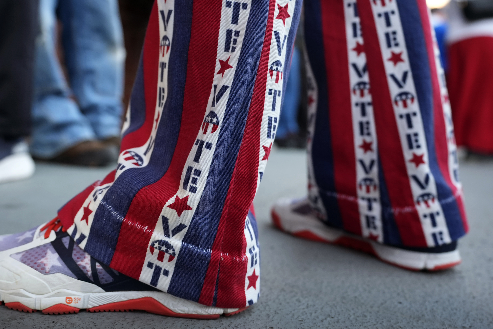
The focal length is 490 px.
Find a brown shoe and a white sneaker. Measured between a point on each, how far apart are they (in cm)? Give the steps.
Brown shoe: pixel (86, 154), depth ≈ 116.9 cm
White sneaker: pixel (61, 278), depth ≈ 43.7 cm
Difference in the image plane ≈ 17.8 cm
Depth difference = 116.9 − 43.7 = 73.2 cm
Distance = √(difference in the image plane² + depth difference²) = √(17.8² + 73.2²) = 75.3 cm
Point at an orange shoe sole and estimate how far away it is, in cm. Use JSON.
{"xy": [67, 309], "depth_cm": 43.5}
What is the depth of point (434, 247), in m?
0.569
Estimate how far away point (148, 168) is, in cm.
45.1
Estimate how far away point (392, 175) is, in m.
0.575
